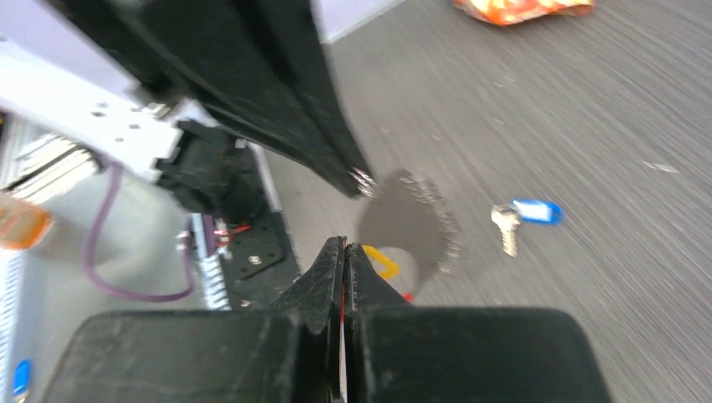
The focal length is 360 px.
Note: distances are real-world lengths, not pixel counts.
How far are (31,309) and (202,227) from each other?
317mm

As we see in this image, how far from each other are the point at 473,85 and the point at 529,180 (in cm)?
15.3

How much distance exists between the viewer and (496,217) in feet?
1.230

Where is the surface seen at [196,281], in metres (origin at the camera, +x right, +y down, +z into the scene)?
(-0.201, 0.098, 0.471)

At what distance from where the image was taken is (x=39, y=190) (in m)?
0.694

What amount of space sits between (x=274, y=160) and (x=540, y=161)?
1.119 feet

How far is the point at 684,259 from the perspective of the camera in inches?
12.09

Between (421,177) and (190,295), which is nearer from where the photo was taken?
(421,177)

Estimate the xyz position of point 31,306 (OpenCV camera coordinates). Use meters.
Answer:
(-0.497, 0.155, 0.557)

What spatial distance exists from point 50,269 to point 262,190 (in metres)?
0.396

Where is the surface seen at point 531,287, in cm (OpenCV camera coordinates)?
(16.8, 7.6, 33.7)

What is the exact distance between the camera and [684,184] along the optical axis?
1.088 ft

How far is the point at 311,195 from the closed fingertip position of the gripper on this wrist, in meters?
0.327

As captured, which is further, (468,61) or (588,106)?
(468,61)

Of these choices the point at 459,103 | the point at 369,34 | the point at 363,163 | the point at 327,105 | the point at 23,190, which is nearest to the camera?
the point at 327,105

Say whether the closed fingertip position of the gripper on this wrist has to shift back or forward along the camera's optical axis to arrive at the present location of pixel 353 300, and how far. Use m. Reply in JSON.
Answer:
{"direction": "back", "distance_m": 0.063}

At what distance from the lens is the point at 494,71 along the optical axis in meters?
0.459

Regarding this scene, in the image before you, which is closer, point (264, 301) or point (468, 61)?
point (264, 301)

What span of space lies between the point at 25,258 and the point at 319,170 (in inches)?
28.11

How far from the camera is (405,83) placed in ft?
1.640

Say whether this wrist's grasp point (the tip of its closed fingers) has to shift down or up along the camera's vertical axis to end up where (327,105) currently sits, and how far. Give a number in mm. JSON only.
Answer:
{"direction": "up", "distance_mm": 57}

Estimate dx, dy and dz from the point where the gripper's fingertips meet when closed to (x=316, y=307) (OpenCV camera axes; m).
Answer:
(-0.005, 0.005, -0.068)

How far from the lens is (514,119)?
41.9 centimetres

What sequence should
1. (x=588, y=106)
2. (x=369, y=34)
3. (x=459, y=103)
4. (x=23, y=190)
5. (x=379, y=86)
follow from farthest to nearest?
1. (x=23, y=190)
2. (x=369, y=34)
3. (x=379, y=86)
4. (x=459, y=103)
5. (x=588, y=106)

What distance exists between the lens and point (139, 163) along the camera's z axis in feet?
1.143

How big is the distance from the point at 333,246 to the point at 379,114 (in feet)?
1.253

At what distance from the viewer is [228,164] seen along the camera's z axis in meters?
0.393
